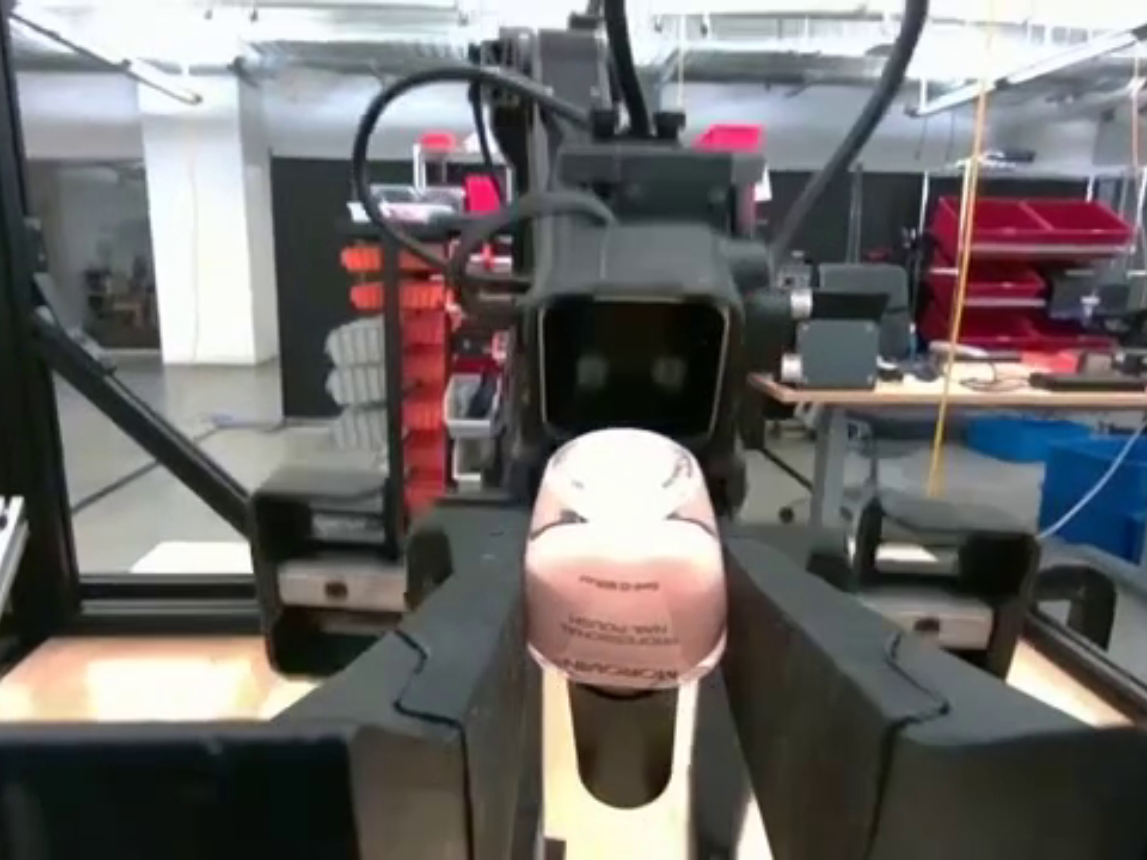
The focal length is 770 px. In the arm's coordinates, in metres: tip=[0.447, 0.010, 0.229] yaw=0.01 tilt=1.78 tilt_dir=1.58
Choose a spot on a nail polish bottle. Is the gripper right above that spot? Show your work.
Nail polish bottle: at (627, 586)
Where the gripper would land: (616, 563)
Error right in the image ≈ -0.001 m
Error up in the image ≈ -0.020 m
Image right, in the arm's axes = (cos(yaw), sin(yaw)) = (cos(0.01), sin(0.01)) = (1.000, 0.010)
Image up, in the arm's axes = (-sin(yaw), cos(yaw)) = (-0.010, 1.000)
Move = error right * image right + error up * image up = -0.001 * (1.000, 0.010) + (-0.020) * (-0.010, 1.000) = (-0.001, -0.020) m
New position = tip + move = (0.447, 0.010) + (-0.001, -0.020) = (0.446, -0.010) m
Distance to move = sqrt((-0.001)^2 + (-0.020)^2) = 0.02002 m
Lined up (within 0.02 m)? 0.02002 >= 0.02, so no
